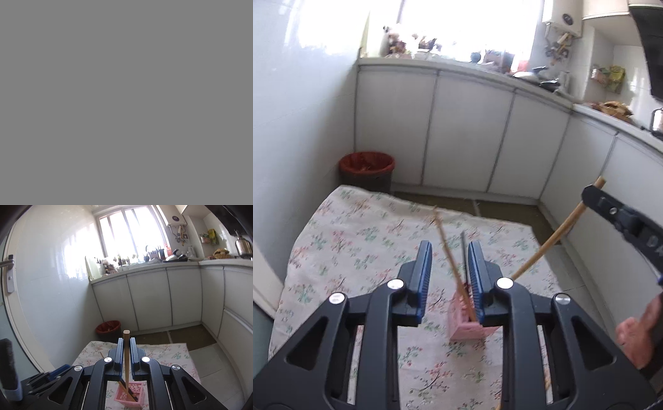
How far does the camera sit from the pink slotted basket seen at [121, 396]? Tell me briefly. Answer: About 217 mm.
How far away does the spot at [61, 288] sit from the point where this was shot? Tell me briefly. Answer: Roughly 570 mm.
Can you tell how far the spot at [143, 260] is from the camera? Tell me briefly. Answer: Roughly 1321 mm from the viewpoint.
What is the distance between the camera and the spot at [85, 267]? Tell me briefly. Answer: Looks like 879 mm.
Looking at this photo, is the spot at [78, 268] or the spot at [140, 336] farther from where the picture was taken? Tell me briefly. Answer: The spot at [140, 336] is the farther one.
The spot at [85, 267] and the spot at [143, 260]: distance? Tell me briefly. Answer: Close to 890 mm.
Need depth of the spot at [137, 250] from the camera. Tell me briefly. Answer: Somewhere near 1277 mm.
